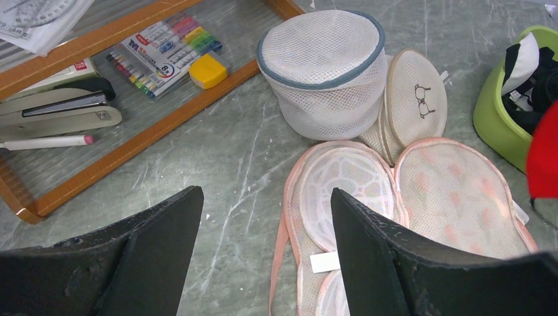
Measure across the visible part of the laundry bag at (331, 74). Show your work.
True size ≈ 16.0 cm
Endpoints: (268, 80), (386, 70)
Apparent size = √((386 - 268)² + (80 - 70)²) = 118 px
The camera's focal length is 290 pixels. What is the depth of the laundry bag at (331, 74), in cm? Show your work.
Distance from the camera = focal length · true size / apparent size = 290 · 16.0 / 118 = 39.3 cm
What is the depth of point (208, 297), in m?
0.347
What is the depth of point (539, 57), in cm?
53.9
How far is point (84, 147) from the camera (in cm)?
37.8
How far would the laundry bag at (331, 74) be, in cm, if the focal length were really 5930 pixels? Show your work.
Distance from the camera = focal length · true size / apparent size = 5930 · 16.0 / 118 = 804.1 cm
